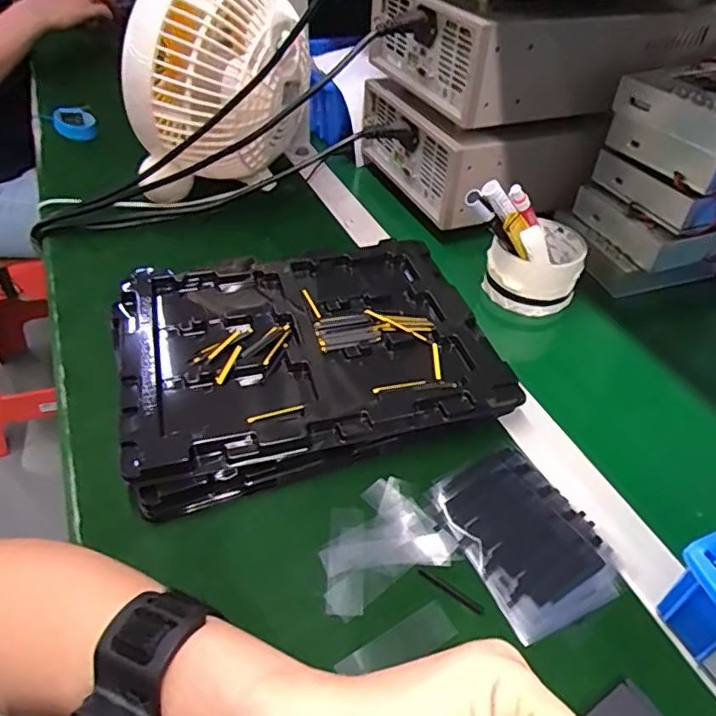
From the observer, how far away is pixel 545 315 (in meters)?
0.539

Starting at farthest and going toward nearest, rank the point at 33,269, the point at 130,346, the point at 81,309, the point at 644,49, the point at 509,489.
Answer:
the point at 33,269 > the point at 644,49 > the point at 81,309 > the point at 130,346 > the point at 509,489

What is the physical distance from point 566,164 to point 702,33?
0.180 meters

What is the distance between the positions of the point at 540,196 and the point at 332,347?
0.311 metres

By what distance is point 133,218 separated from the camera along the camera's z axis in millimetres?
579

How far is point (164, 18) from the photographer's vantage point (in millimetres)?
496

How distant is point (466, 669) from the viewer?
0.630 ft

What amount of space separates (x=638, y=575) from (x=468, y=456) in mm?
123

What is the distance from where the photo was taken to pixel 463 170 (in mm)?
548

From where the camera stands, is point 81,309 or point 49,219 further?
point 49,219

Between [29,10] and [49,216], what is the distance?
1.184 feet

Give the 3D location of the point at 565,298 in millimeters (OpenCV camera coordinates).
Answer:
(189, -55, 519)

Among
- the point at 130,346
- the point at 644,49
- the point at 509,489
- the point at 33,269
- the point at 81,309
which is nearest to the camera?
the point at 509,489

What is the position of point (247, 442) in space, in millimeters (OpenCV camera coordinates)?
(-71, 54, 364)

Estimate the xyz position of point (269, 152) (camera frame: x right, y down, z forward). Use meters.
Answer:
(-0.094, -0.219, 0.608)

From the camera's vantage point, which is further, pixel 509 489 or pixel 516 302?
pixel 516 302

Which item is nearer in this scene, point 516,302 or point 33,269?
point 516,302

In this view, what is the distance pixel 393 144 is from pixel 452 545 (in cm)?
47.0

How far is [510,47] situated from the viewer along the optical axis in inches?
19.25

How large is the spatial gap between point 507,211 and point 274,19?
0.928 ft

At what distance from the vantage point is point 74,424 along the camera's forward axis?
0.407 meters

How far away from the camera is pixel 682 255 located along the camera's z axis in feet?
1.778

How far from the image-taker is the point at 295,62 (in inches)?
22.67
